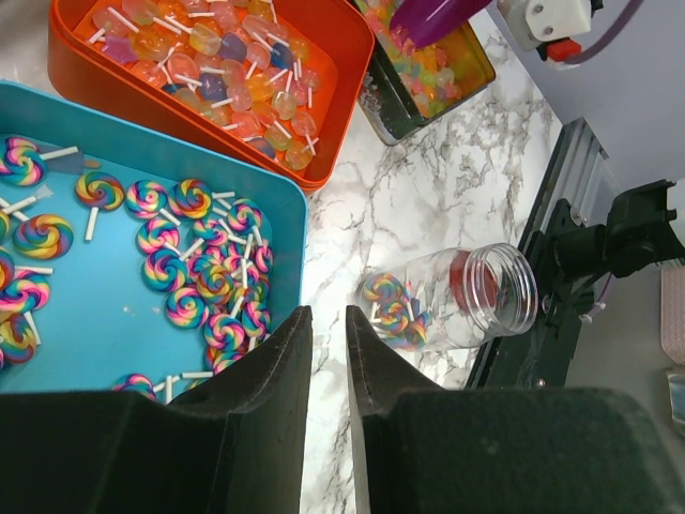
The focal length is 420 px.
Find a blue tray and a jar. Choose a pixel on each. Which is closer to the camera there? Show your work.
Blue tray: pixel (105, 329), depth ≈ 24.4 cm
Jar: pixel (451, 299), depth ≈ 27.5 cm
Depths: 24.4 < 27.5
Closer: blue tray
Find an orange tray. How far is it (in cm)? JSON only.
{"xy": [87, 77], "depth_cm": 23.9}
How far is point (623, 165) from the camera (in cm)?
73.8
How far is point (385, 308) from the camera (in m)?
0.341
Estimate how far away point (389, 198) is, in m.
0.410
